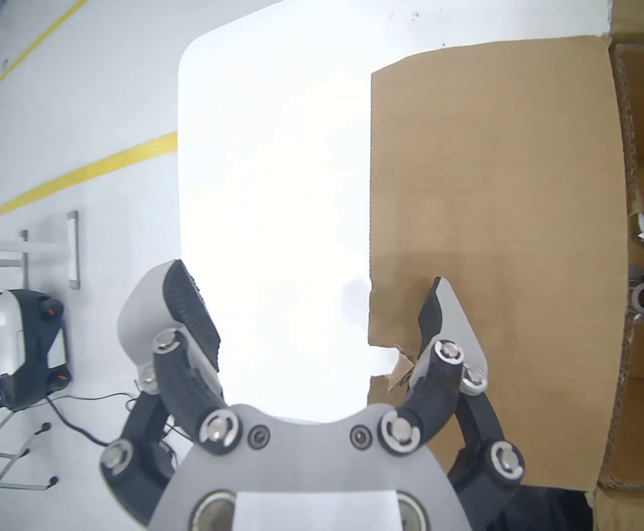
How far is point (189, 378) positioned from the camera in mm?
70

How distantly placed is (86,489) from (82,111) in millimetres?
2341

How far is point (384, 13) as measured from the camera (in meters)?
0.269

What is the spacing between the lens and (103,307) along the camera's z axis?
128.7 centimetres

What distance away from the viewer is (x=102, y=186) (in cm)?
129.7

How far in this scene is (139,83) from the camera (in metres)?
1.224

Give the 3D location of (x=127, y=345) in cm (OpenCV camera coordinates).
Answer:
(-6.6, 2.7, 8.2)

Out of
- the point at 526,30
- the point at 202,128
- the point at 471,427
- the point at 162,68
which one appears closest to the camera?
the point at 471,427

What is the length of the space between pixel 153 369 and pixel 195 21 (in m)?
1.733

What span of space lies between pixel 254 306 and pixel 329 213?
160mm

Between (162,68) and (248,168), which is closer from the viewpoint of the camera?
(248,168)

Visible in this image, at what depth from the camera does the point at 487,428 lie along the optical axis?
0.230 feet

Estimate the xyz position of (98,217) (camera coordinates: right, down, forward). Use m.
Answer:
(-1.222, -0.291, 1.307)

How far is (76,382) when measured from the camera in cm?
132.0

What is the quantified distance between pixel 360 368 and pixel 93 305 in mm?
1668

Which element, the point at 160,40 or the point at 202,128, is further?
the point at 160,40

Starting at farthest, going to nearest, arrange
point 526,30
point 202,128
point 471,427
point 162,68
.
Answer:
point 162,68
point 202,128
point 526,30
point 471,427

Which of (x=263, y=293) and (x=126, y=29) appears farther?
(x=126, y=29)

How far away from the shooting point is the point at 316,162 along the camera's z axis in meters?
0.300

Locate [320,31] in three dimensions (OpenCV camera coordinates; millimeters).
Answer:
(9, -307, 295)

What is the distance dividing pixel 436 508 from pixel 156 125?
5.289 ft

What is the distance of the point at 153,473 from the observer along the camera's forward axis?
62 mm

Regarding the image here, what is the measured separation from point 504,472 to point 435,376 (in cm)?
2.8
